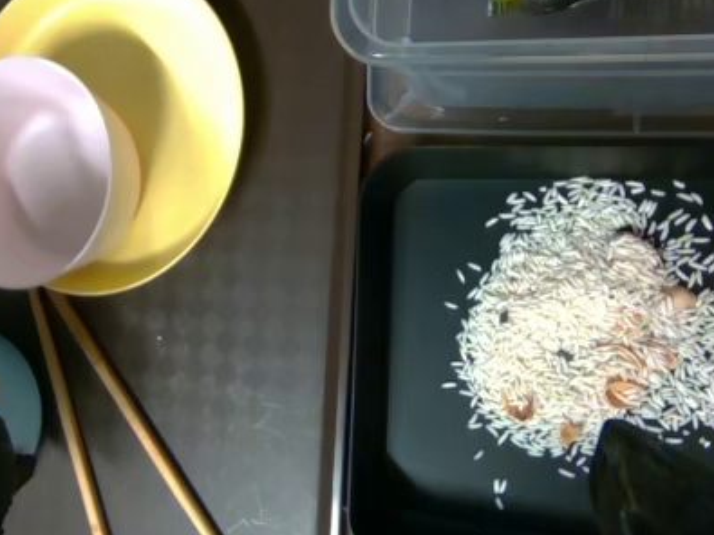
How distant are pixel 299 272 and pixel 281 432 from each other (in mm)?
85

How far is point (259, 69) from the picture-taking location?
306 millimetres

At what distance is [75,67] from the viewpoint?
1.069 ft

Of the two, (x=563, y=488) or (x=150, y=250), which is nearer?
(x=563, y=488)

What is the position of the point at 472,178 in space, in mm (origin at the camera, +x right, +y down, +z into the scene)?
(54, -42, 283)

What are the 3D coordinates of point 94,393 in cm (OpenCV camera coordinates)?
(-15.3, 7.4, 33.0)

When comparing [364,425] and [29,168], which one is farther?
[29,168]

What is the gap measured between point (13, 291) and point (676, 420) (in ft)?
1.180

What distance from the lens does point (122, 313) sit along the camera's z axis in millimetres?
325

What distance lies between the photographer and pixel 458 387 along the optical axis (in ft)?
0.952

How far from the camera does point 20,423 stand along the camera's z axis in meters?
0.308

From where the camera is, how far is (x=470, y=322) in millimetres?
288

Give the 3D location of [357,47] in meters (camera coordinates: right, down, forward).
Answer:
(0.000, -0.074, 0.196)

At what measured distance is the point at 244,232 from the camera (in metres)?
0.309

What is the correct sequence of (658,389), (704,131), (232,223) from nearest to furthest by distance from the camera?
(704,131), (658,389), (232,223)

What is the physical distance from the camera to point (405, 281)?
294 mm

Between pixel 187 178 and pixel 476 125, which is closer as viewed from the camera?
pixel 476 125

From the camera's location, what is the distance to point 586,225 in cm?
27.6

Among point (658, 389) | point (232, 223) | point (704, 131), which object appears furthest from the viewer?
point (232, 223)

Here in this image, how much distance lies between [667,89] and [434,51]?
0.108m

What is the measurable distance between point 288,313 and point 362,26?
0.514 feet

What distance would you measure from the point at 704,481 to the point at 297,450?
0.823ft

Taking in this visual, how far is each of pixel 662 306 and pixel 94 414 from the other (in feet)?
0.984
